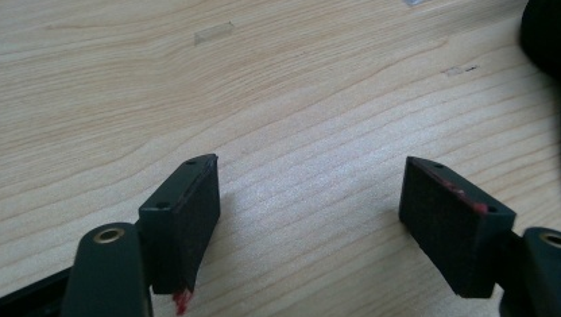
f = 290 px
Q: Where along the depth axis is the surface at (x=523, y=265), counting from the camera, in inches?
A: 2.6 inches
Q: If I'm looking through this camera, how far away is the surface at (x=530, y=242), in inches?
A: 2.7 inches
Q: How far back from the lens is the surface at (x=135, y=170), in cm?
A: 15.3 centimetres
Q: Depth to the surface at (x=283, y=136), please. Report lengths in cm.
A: 16.9 centimetres
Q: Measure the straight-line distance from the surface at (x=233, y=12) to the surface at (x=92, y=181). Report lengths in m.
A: 0.150 metres
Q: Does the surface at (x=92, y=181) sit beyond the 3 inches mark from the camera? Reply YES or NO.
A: YES
